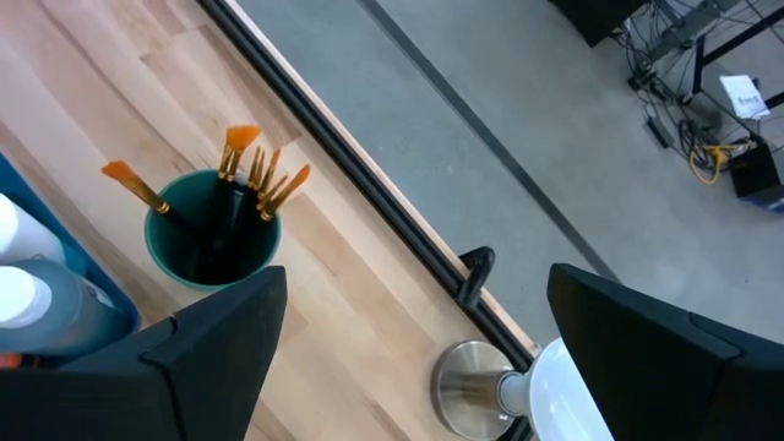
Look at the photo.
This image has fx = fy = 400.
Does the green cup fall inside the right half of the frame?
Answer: no
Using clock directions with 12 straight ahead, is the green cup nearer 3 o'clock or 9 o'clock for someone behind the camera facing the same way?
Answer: 9 o'clock
